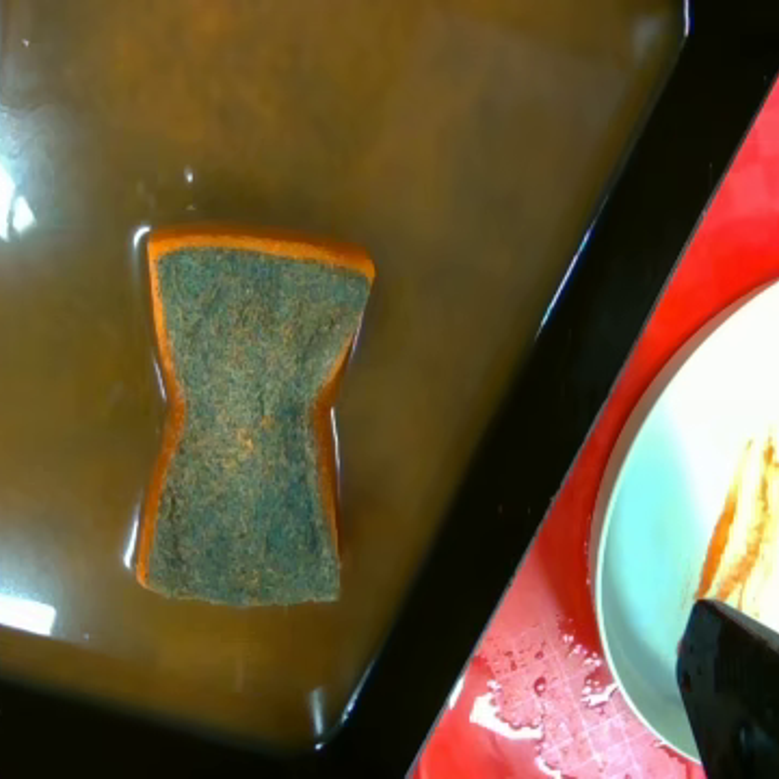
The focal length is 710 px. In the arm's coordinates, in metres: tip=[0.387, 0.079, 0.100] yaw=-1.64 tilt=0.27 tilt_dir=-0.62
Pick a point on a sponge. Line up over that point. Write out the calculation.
Sponge: at (249, 423)
Where the gripper would land: (283, 454)
Gap right in the image: about -0.008 m
Gap up in the image: about 0.008 m
Image right, in the arm's axes = (cos(yaw), sin(yaw)) = (cos(-1.64), sin(-1.64)) = (-0.069, -0.998)
Image up, in the arm's axes = (-sin(yaw), cos(yaw)) = (0.998, -0.069)
Move = gap right * image right + gap up * image up = -0.008 * (-0.069, -0.998) + 0.008 * (0.998, -0.069) = (0.009, 0.007) m
Target = tip + move = (0.387, 0.079) + (0.009, 0.007) = (0.396, 0.086) m
Distance to move = sqrt(0.009^2 + 0.007^2) = 0.011 m
Already lined up (within 0.02 m)? 0.011 < 0.02, so yes
